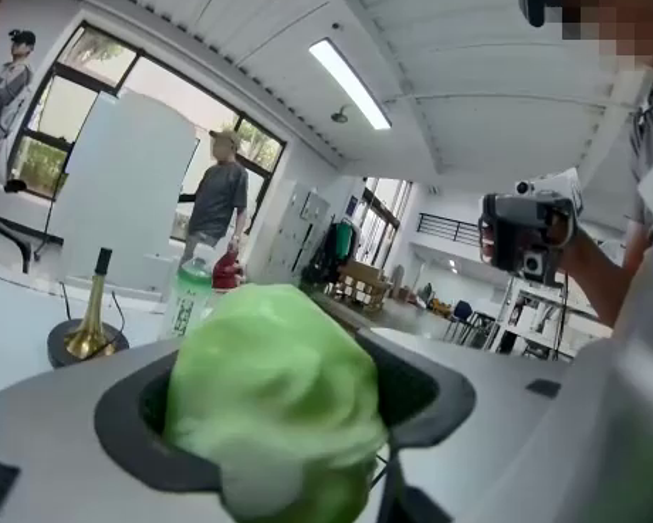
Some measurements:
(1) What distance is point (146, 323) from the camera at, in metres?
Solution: 0.359 m
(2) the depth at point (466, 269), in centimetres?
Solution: 720.2 cm
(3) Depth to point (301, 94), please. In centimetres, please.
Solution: 234.6 cm
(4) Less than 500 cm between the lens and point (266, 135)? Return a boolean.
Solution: True
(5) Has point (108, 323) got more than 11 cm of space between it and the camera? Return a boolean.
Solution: True
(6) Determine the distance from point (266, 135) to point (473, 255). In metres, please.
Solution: 7.888 m
